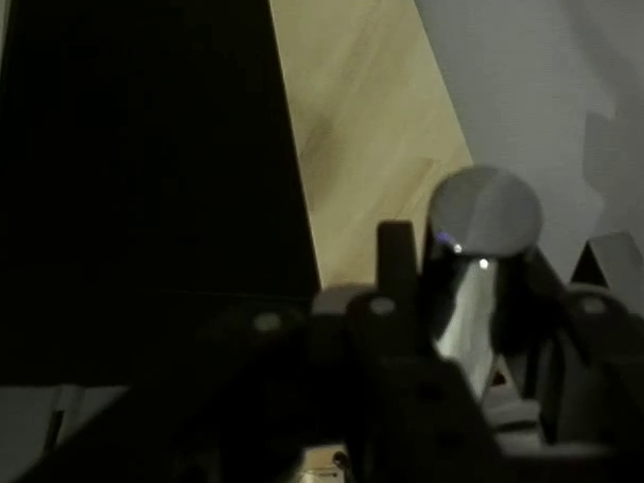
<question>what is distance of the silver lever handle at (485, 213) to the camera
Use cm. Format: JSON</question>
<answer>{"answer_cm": 14}</answer>
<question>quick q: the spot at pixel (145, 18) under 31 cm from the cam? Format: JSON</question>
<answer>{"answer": false}</answer>
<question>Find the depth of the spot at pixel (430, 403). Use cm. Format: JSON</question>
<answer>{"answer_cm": 10}</answer>
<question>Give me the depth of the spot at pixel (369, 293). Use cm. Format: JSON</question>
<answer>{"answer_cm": 13}</answer>
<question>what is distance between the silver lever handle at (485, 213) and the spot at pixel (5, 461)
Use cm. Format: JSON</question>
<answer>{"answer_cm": 51}</answer>
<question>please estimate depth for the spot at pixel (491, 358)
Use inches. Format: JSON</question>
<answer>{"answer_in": 6}</answer>
